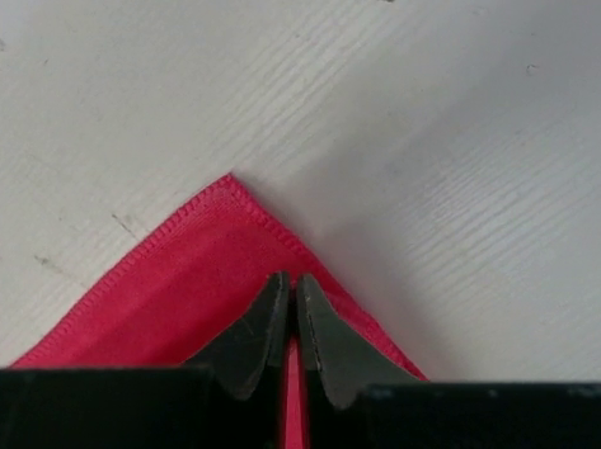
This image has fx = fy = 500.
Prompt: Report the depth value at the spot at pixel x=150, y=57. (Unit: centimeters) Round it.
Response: Roughly 19 centimeters.

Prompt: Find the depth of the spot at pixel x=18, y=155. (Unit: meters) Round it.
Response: About 0.21 meters.

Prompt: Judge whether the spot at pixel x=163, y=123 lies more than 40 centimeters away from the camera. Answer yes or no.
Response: No

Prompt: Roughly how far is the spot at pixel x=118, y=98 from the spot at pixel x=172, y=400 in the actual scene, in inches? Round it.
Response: It comes to 7 inches.

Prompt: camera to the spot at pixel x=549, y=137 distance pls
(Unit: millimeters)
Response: It's 186 millimeters away.

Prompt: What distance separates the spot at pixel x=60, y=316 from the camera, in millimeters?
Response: I'd say 227 millimeters.

